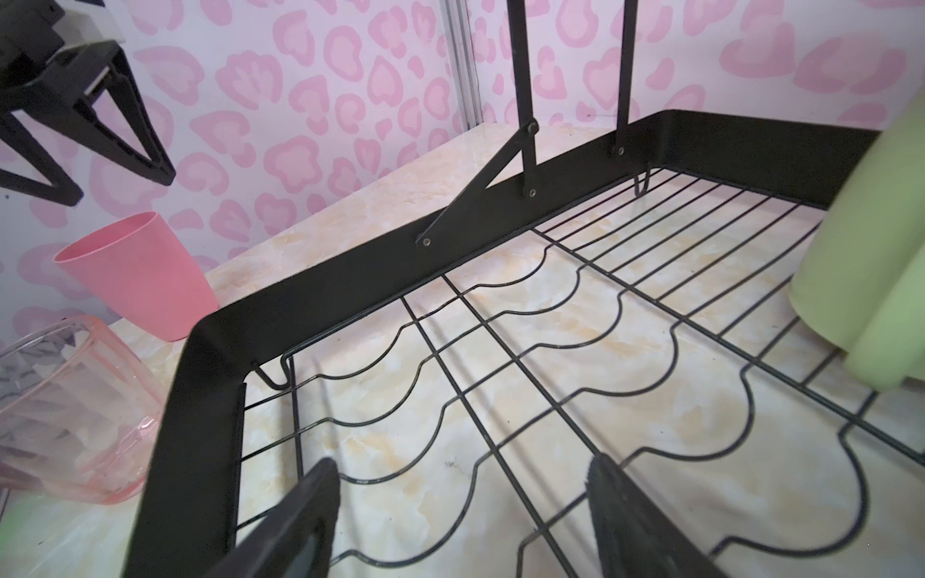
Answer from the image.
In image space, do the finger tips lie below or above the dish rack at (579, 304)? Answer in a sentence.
In the shot, the finger tips are below the dish rack at (579, 304).
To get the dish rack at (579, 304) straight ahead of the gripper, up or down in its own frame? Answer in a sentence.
To aim directly at the dish rack at (579, 304), the end effector must shift, in its own frame, down.
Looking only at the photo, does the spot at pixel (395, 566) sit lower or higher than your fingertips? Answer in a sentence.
The spot at pixel (395, 566) is lower in the photo.
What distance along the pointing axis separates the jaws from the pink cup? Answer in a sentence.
The fingertips would draw even with the pink cup after a forward move of 19.7 cm.
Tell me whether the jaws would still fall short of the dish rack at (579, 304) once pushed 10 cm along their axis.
Yes
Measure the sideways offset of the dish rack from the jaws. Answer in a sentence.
The lateral offset of the dish rack from the gripper fingertips is 9.0 cm to the right.
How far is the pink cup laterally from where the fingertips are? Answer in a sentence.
The TCP must translate sideways to align with the pink cup, by 27.7 cm to the left.
